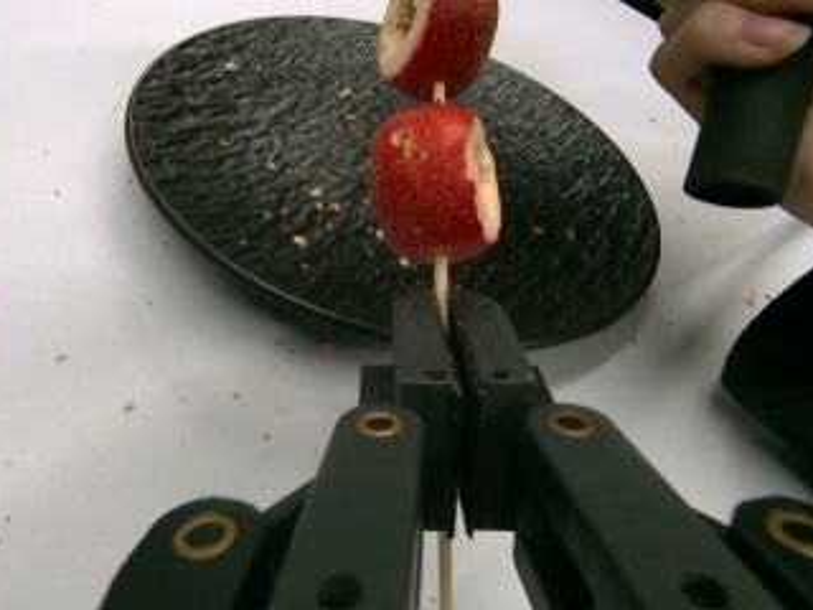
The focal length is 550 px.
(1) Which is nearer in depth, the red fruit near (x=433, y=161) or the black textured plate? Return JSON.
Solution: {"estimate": "red fruit"}
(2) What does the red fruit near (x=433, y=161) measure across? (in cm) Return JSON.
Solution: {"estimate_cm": 2.1}
